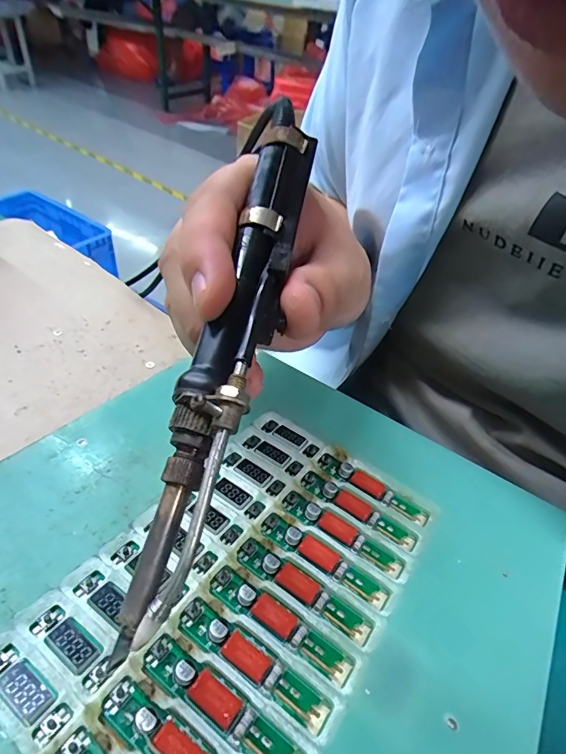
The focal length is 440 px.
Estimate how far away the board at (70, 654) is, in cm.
14.1
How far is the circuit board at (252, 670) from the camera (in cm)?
14.7
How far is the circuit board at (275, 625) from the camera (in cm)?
15.8
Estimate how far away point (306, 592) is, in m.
0.166
